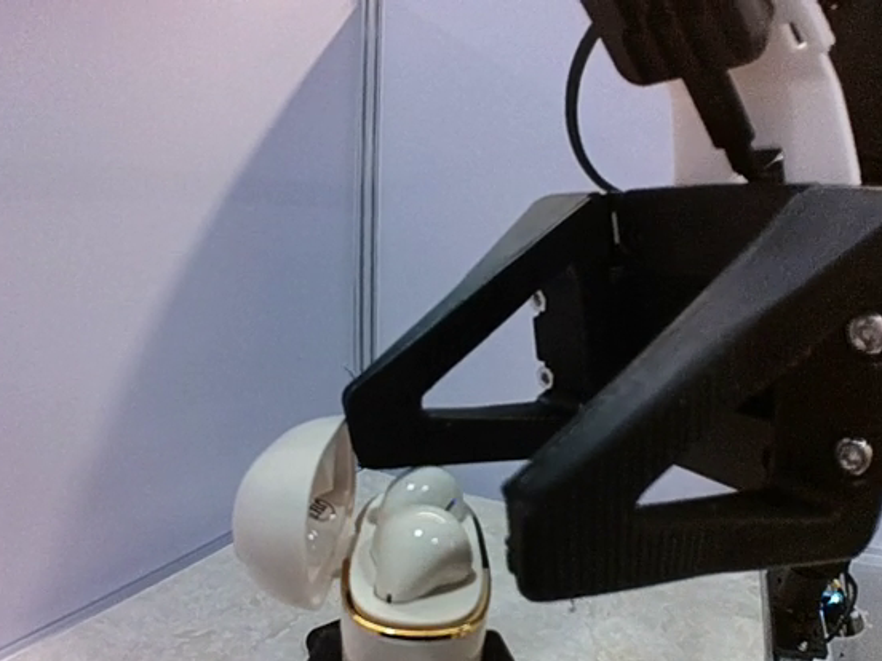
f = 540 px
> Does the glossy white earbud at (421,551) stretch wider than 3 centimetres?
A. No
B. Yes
A
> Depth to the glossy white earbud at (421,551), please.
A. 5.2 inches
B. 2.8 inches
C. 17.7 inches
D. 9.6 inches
B
